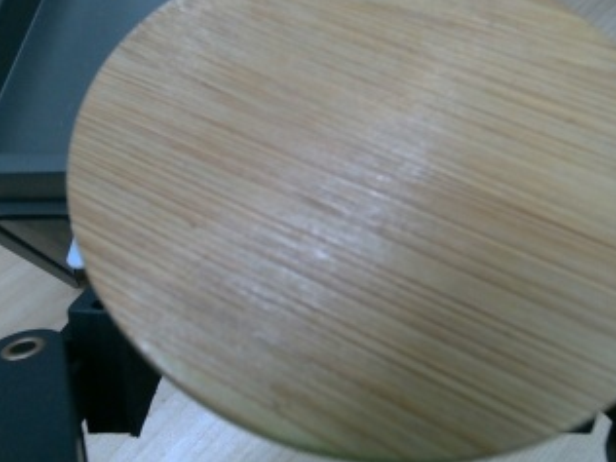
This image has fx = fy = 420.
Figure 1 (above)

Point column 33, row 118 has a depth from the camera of 18.6 centimeters.
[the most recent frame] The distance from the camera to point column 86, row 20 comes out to 21.3 centimeters.
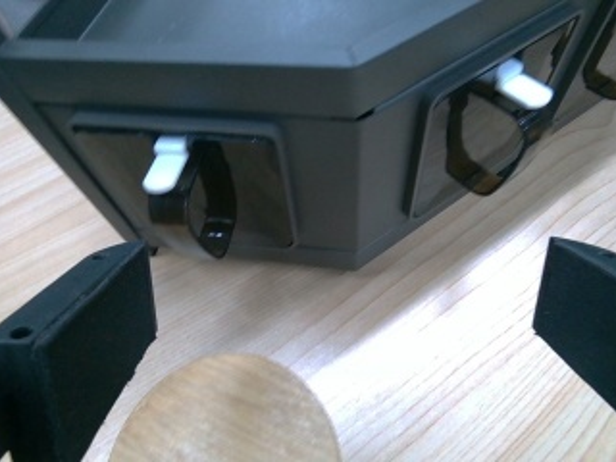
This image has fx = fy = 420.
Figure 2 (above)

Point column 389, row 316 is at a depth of 22.1 centimeters.
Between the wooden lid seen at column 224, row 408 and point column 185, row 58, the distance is 10.0 centimeters.
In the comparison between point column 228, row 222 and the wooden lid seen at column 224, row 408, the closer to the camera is the wooden lid seen at column 224, row 408.
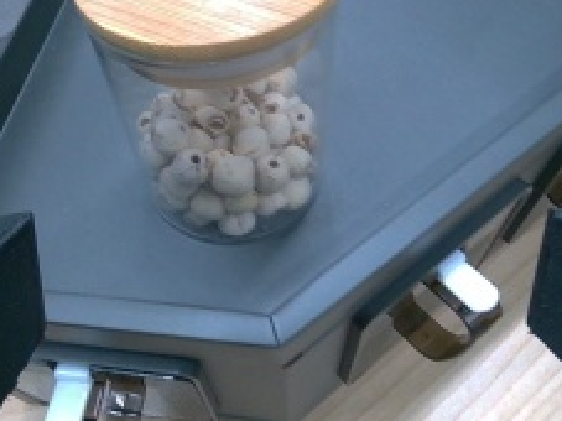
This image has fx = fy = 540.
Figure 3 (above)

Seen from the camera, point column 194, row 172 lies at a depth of 15.0 centimeters.
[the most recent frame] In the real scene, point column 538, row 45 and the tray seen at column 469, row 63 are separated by 3.1 centimeters, point to point.
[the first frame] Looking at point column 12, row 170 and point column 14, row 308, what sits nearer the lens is point column 12, row 170.
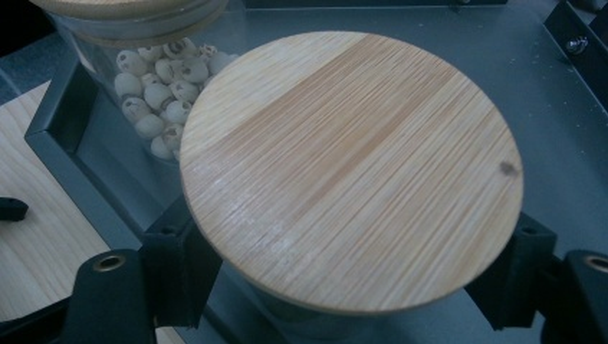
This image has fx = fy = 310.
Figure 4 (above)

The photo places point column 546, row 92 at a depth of 17.4 centimeters.
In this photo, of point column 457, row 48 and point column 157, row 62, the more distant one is point column 457, row 48.
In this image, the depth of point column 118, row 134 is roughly 15.4 centimeters.
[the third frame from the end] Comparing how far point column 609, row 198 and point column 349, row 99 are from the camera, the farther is point column 609, row 198.
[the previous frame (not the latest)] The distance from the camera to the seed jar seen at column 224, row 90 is 13.4 centimeters.
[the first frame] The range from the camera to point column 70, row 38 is 20.8 centimeters.
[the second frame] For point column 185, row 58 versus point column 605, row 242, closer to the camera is point column 185, row 58.
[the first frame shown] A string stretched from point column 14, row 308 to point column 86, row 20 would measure 18.8 centimeters.
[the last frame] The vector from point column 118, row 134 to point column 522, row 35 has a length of 24.8 centimeters.
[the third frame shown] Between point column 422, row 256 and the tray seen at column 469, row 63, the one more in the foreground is point column 422, row 256.
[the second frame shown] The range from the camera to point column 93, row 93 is 13.5 centimeters.
